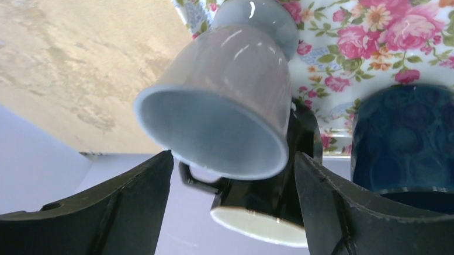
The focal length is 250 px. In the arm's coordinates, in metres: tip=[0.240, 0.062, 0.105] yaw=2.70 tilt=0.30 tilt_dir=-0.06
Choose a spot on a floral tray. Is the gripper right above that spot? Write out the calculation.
Floral tray: at (404, 10)
Spot straight below the gripper: (243, 132)
Error right in the image ~ 0.078 m
Error up in the image ~ 0.053 m
Image right, in the arm's axes = (cos(yaw), sin(yaw)) = (cos(2.70), sin(2.70)) = (-0.904, 0.427)
Image up, in the arm's axes = (-sin(yaw), cos(yaw)) = (-0.427, -0.904)
Move = error right * image right + error up * image up = 0.078 * (-0.904, 0.427) + 0.053 * (-0.427, -0.904) = (-0.093, -0.015) m
Target = tip + move = (0.240, 0.062) + (-0.093, -0.015) = (0.147, 0.047) m
Length of the move = sqrt((-0.093)**2 + (-0.015)**2) = 0.094 m
Lined up (within 0.02 m)? 0.094 >= 0.02, so no
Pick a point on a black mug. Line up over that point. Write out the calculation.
Black mug: at (270, 202)
Spot straight below the gripper: (243, 132)
Error right in the image ~ 0.027 m
Error up in the image ~ -0.035 m
Image right, in the arm's axes = (cos(yaw), sin(yaw)) = (cos(2.70), sin(2.70)) = (-0.904, 0.427)
Image up, in the arm's axes = (-sin(yaw), cos(yaw)) = (-0.427, -0.904)
Move = error right * image right + error up * image up = 0.027 * (-0.904, 0.427) + (-0.035) * (-0.427, -0.904) = (-0.009, 0.043) m
Target = tip + move = (0.240, 0.062) + (-0.009, 0.043) = (0.231, 0.105) m
Length of the move = sqrt((-0.009)**2 + 0.043**2) = 0.044 m
Lined up before the move (within 0.02 m)? 0.044 >= 0.02, so no
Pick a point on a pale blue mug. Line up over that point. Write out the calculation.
Pale blue mug: at (229, 91)
Spot straight below the gripper: (243, 132)
Error right in the image ~ -0.005 m
Error up in the image ~ 0.042 m
Image right, in the arm's axes = (cos(yaw), sin(yaw)) = (cos(2.70), sin(2.70)) = (-0.904, 0.427)
Image up, in the arm's axes = (-sin(yaw), cos(yaw)) = (-0.427, -0.904)
Move = error right * image right + error up * image up = -0.005 * (-0.904, 0.427) + 0.042 * (-0.427, -0.904) = (-0.013, -0.040) m
Target = tip + move = (0.240, 0.062) + (-0.013, -0.040) = (0.227, 0.022) m
Length of the move = sqrt((-0.013)**2 + (-0.040)**2) = 0.042 m
Lined up before the move (within 0.02 m)? 0.042 >= 0.02, so no
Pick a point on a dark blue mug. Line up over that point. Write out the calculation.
Dark blue mug: at (417, 138)
Spot straight below the gripper: (243, 132)
Error right in the image ~ 0.107 m
Error up in the image ~ 0.000 m
Image right, in the arm's axes = (cos(yaw), sin(yaw)) = (cos(2.70), sin(2.70)) = (-0.904, 0.427)
Image up, in the arm's axes = (-sin(yaw), cos(yaw)) = (-0.427, -0.904)
Move = error right * image right + error up * image up = 0.107 * (-0.904, 0.427) + 0.000 * (-0.427, -0.904) = (-0.097, 0.046) m
Target = tip + move = (0.240, 0.062) + (-0.097, 0.046) = (0.143, 0.108) m
Length of the move = sqrt((-0.097)**2 + 0.046**2) = 0.107 m
Lined up before the move (within 0.02 m)? 0.107 >= 0.02, so no
